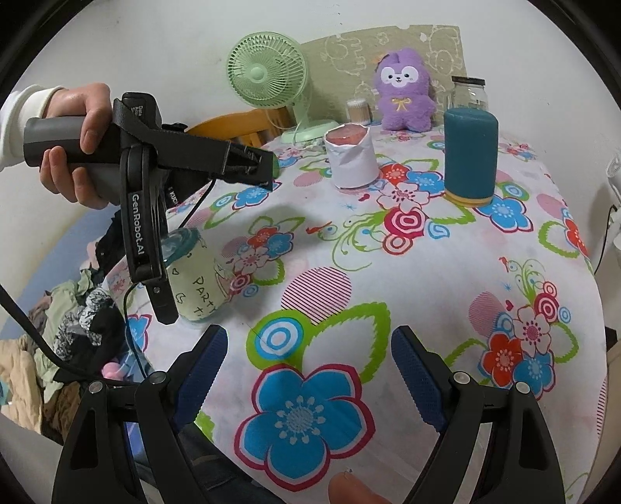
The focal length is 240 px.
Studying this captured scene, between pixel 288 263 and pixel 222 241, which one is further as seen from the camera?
pixel 222 241

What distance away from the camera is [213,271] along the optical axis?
0.197 metres

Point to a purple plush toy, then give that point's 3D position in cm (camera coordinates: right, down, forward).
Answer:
(403, 93), at (20.7, -37.5, 39.4)

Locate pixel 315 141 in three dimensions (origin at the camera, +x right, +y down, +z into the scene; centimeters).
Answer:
(1.5, -30.6, 53.8)

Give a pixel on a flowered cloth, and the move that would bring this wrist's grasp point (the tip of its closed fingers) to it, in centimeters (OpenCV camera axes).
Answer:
(446, 279), offset (10.9, -2.4, 4.0)

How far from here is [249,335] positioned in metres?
0.183

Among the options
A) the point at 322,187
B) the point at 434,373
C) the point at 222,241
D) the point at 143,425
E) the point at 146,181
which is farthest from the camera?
the point at 322,187

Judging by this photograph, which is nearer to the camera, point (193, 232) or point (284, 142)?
point (193, 232)

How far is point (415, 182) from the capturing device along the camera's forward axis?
0.282 m

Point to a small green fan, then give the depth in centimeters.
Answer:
(268, 74), 40.6 centimeters

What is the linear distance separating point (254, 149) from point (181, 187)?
98.7 cm

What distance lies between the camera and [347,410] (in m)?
0.124

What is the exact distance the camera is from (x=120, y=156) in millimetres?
95

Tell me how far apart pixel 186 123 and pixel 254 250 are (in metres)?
1.104

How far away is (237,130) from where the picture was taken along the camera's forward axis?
0.797 metres

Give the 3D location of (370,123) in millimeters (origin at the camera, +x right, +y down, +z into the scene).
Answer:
(169, -390, 562)

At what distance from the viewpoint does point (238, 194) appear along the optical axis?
40.1cm

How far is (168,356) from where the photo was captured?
0.609 feet

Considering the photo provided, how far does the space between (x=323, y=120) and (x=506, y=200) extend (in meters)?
0.559

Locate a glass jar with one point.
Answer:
(469, 93)

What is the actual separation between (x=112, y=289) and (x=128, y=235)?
1.043 feet
